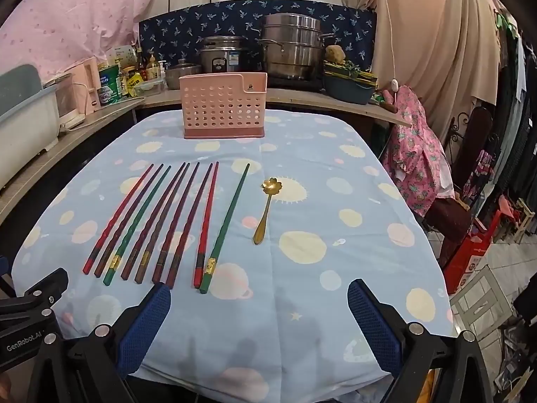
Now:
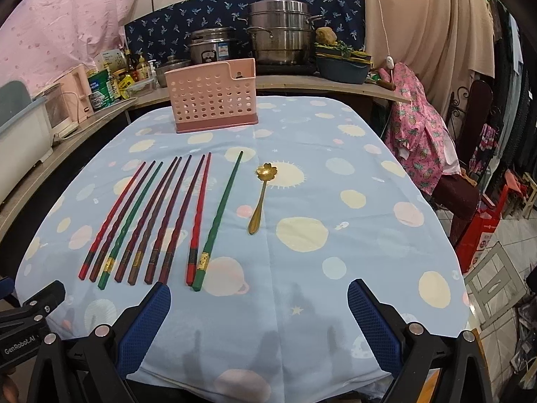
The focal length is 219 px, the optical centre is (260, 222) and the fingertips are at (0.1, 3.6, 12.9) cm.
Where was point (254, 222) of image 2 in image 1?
[259, 233]
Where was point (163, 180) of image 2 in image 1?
[171, 184]
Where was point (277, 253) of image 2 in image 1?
[279, 263]
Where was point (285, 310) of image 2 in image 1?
[284, 315]
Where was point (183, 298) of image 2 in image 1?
[188, 300]
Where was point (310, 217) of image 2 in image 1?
[310, 232]
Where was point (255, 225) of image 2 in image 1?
[260, 236]
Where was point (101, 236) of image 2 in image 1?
[107, 233]
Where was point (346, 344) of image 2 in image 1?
[338, 350]
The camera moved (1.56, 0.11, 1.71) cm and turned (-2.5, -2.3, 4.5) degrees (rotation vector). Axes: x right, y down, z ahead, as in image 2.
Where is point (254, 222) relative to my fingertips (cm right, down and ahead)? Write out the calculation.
Same point in image 1: (259, 233)
Lens distortion: small
Corrected for the turn = (259, 233) rotated by (2.5, 2.3, -4.5) degrees = (268, 223)
Disparity in x = 268 - 254 = 14 px
Pixels from centre = 268 - 260 = 8 px
Depth = (focal length · move right - pixels from centre · move ahead) / disparity = (219 · 1.56 - 8 · 1.71) / 14 = (341.64 - 13.68) / 14 = 327.96 / 14 = 23.4 cm
Right of the camera = (x - centre x) · depth / focal length = (254 - 260) · 23.4 / 219 = -0.6 cm
Down from the camera = (y - centre y) · depth / focal length = (222 - 222) · 23.4 / 219 = 0.0 cm
Offset = (right, down, depth) - fingertips = (-0.6, 0.0, 23.4) - (0.1, 3.6, 12.9) = (-0.7, -3.6, 10.5) cm
If I closed now, would that point be between the fingertips? no
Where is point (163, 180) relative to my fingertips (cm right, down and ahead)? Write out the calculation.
Same point in image 1: (171, 184)
Lens distortion: too large to triangulate
Estimated depth ≈ 30.4 cm
Right of the camera ≈ -14.7 cm
Down from the camera ≈ -6.4 cm
Offset = (right, down, depth) - fingertips = (-14.7, -6.4, 30.4) - (0.1, 3.6, 12.9) = (-14.8, -10.0, 17.5) cm
If I closed now, would that point be between the fingertips? no
